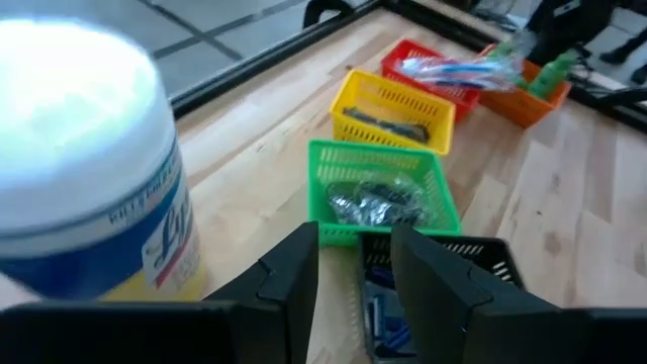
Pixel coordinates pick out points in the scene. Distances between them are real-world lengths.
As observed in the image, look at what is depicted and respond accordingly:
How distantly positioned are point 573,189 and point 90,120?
57.3 cm

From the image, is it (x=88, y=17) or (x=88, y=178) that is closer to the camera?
(x=88, y=178)

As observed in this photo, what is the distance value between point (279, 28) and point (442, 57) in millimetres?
2035

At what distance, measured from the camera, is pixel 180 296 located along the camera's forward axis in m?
0.24

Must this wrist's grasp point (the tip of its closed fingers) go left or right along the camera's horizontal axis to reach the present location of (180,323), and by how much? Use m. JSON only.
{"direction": "left", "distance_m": 0.026}

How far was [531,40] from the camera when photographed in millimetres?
501

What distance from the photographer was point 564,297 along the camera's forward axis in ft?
1.18

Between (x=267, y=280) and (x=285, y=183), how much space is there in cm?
32.2

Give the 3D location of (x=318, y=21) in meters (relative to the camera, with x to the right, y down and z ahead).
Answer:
(-0.014, -0.327, 0.650)

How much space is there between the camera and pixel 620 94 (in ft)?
1.97

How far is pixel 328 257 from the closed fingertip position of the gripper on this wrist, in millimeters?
236

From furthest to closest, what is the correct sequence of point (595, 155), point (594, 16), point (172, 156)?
point (595, 155) > point (594, 16) > point (172, 156)

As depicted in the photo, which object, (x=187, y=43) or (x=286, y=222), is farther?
(x=187, y=43)

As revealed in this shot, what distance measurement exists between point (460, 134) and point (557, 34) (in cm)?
18.1

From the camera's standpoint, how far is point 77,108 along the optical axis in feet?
0.42

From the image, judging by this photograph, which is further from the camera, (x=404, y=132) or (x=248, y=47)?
(x=248, y=47)

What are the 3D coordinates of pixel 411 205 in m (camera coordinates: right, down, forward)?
(0.088, 0.021, 0.337)

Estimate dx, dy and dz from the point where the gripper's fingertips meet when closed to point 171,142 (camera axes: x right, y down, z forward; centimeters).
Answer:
(-8.6, -4.1, 5.1)

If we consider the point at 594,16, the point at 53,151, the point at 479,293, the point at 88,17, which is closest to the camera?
the point at 479,293

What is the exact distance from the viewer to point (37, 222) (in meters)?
0.12

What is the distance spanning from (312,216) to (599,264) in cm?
36.8

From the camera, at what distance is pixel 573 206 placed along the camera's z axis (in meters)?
0.45

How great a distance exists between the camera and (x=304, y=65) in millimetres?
547

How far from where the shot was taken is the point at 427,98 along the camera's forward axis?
1.491ft

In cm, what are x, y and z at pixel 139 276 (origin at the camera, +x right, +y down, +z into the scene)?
(-10.4, 5.1, 18.1)

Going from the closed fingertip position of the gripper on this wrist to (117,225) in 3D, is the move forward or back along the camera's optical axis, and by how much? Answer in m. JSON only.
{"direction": "forward", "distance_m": 0.036}

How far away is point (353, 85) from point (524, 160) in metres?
0.28
